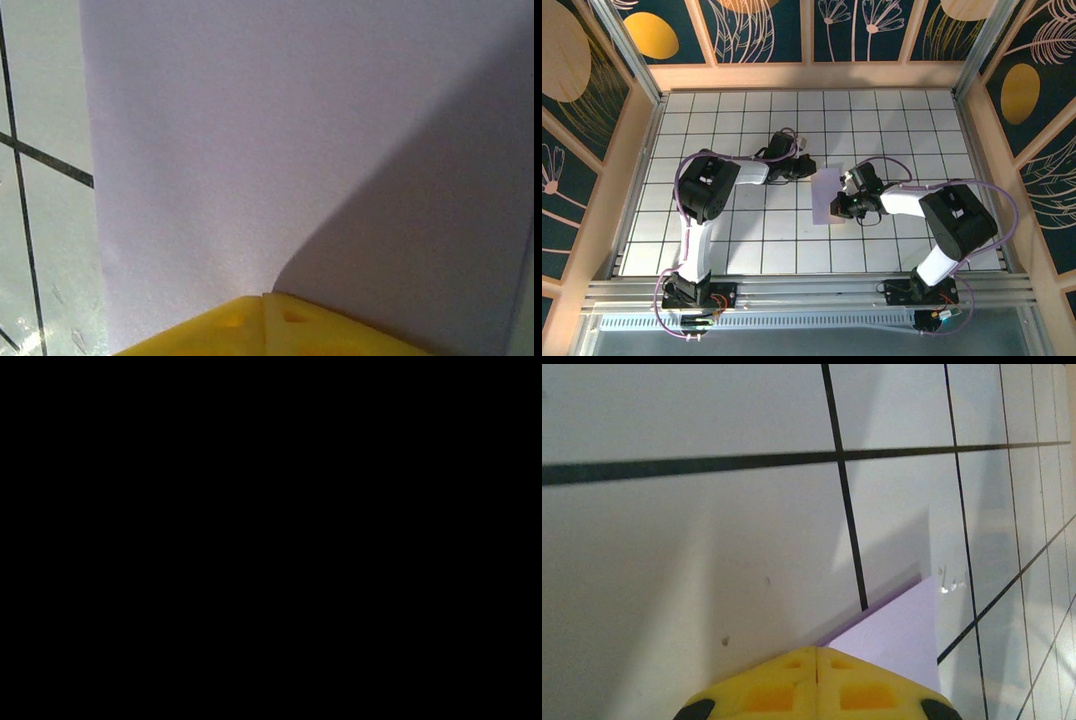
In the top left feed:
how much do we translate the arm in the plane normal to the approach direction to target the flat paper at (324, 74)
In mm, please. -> right: 9 mm; up: 50 mm
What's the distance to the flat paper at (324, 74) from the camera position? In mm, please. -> 73 mm
